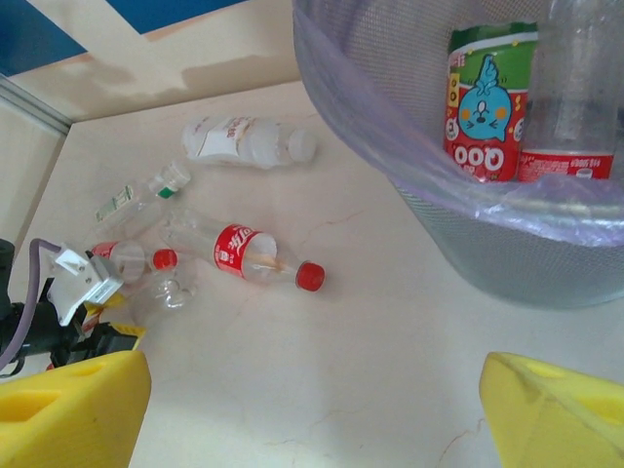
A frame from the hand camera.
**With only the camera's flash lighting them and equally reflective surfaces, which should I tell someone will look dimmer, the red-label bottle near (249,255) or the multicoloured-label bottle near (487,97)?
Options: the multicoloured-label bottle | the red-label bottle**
the red-label bottle

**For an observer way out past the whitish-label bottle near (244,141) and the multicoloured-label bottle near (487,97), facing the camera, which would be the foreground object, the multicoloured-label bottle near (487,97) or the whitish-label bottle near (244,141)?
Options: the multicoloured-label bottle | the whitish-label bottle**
the whitish-label bottle

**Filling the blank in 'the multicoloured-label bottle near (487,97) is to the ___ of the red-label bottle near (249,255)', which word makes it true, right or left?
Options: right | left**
right

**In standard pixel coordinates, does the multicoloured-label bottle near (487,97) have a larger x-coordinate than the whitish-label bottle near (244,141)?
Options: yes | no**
yes

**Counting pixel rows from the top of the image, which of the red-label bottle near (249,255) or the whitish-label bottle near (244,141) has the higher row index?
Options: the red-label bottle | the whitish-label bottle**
the red-label bottle

